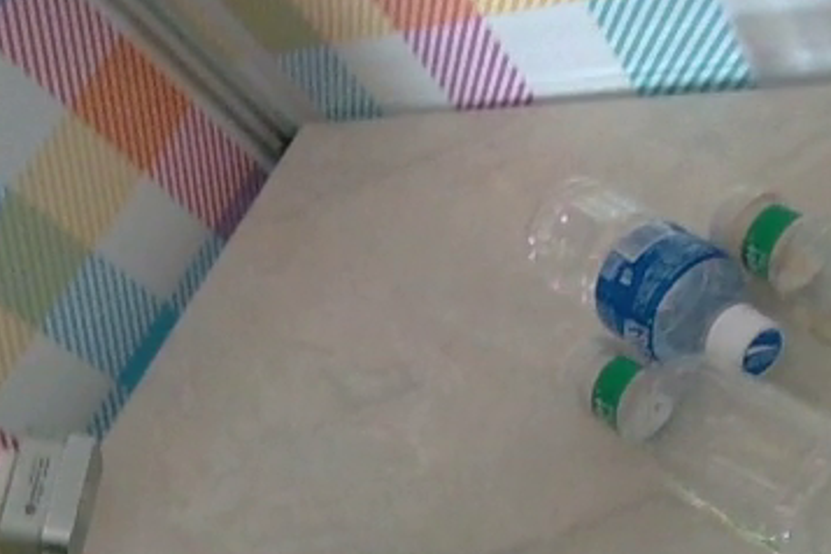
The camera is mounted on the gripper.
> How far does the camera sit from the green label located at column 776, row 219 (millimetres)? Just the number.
431
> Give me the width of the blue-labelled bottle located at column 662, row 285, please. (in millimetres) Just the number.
60
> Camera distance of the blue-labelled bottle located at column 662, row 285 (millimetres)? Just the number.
433
